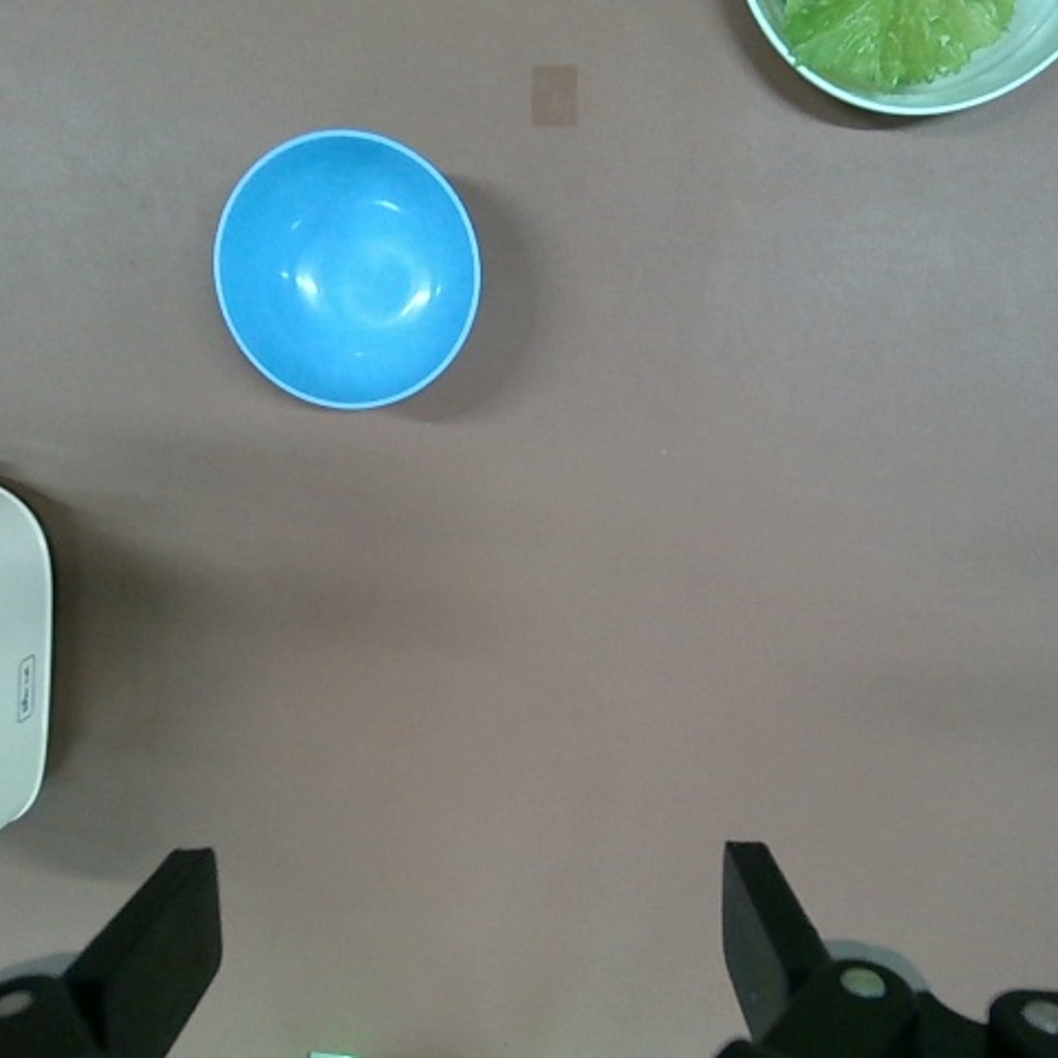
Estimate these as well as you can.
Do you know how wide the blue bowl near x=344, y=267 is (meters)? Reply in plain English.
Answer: The physical width of the blue bowl near x=344, y=267 comes out to 0.135 meters.
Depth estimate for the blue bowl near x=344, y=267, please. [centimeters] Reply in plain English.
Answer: From the lens, the blue bowl near x=344, y=267 is about 47.1 centimeters away.
